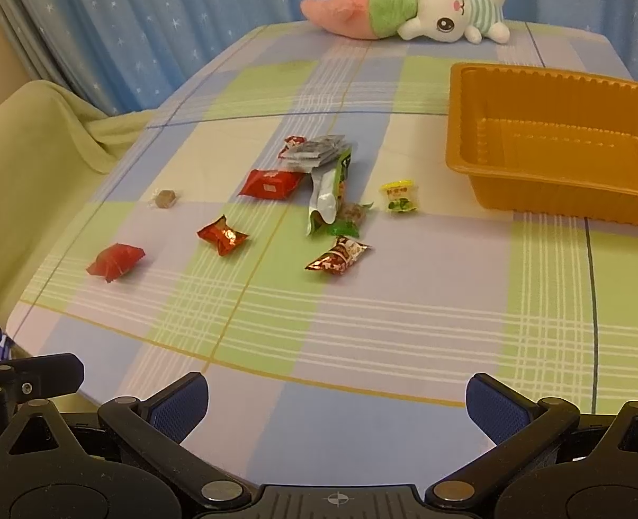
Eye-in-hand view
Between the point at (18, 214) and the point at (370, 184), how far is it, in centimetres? Approx. 128.2cm
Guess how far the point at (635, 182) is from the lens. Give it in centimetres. Approx. 31.9cm
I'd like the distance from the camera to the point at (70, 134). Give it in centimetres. Approx. 119.0cm
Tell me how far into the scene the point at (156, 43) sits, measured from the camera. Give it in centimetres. Approx. 106.2cm
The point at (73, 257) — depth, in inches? Approx. 17.8in
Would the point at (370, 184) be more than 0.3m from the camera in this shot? Yes
